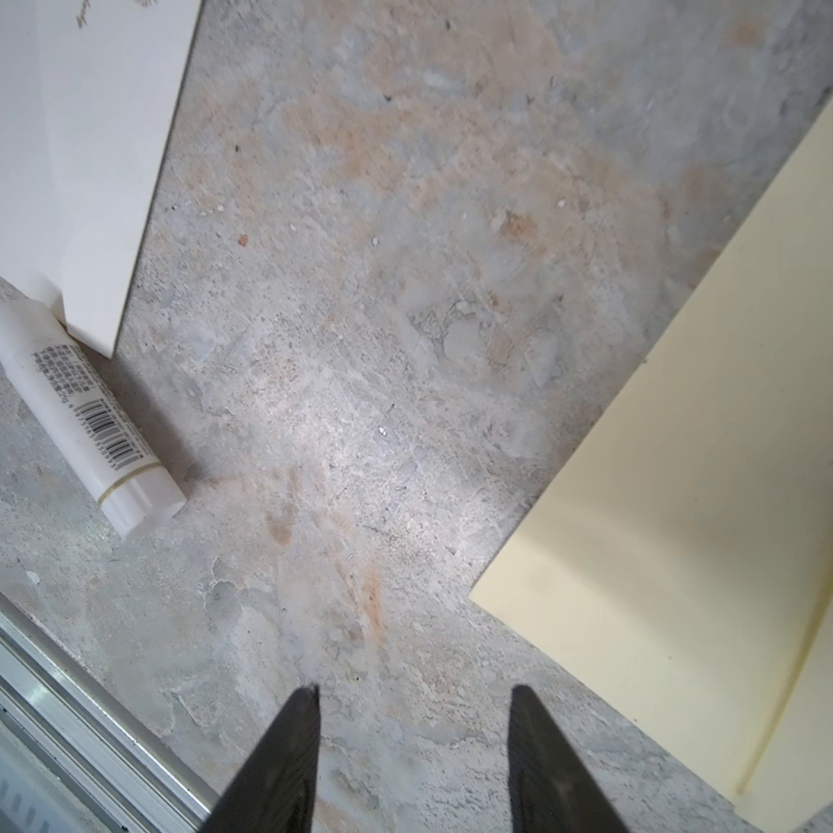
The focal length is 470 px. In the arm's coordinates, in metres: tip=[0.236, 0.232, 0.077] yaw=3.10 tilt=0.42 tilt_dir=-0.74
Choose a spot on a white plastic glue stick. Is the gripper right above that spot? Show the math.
White plastic glue stick: at (123, 475)
Spot straight below the gripper: (463, 571)
Offset right in the image ~ -0.118 m
Offset up in the image ~ 0.027 m
Image right, in the arm's axes = (cos(yaw), sin(yaw)) = (cos(3.10), sin(3.10)) = (-0.999, 0.042)
Image up, in the arm's axes = (-sin(yaw), cos(yaw)) = (-0.042, -0.999)
Move = offset right * image right + offset up * image up = -0.118 * (-0.999, 0.042) + 0.027 * (-0.042, -0.999) = (0.117, -0.032) m
New position = tip + move = (0.236, 0.232) + (0.117, -0.032) = (0.353, 0.200) m
Distance to move = sqrt(0.117**2 + (-0.032)**2) = 0.121 m
Lined up (within 0.02 m)? 0.121 >= 0.02, so no
